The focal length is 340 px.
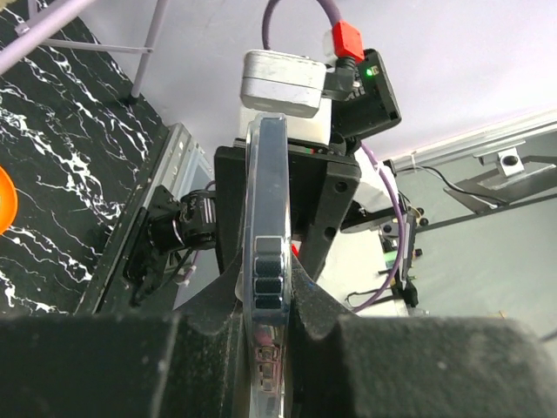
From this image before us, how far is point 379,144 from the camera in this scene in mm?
785

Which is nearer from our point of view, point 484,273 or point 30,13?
point 30,13

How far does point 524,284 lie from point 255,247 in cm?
299.2

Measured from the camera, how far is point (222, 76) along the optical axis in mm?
661

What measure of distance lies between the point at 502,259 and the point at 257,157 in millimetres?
3081

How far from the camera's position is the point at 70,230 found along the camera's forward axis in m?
0.44

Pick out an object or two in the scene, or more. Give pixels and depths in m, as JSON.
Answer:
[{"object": "phone", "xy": [265, 200], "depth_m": 0.096}]

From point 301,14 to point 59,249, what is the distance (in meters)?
0.51

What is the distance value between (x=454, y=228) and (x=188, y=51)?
291.2 centimetres

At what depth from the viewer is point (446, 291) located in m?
2.62

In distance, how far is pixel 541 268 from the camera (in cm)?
243.7

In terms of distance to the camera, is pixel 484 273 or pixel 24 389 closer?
pixel 24 389

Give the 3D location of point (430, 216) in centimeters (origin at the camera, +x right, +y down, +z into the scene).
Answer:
(143.4, 4.1, 307.3)

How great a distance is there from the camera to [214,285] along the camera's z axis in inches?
3.80

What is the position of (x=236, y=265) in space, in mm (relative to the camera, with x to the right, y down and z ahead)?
(-12, 18, 116)

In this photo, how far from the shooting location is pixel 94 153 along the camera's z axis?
51.2 cm

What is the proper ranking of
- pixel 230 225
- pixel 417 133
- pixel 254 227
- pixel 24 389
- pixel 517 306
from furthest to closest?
pixel 517 306 → pixel 417 133 → pixel 230 225 → pixel 254 227 → pixel 24 389

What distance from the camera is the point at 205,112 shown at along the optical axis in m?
0.73
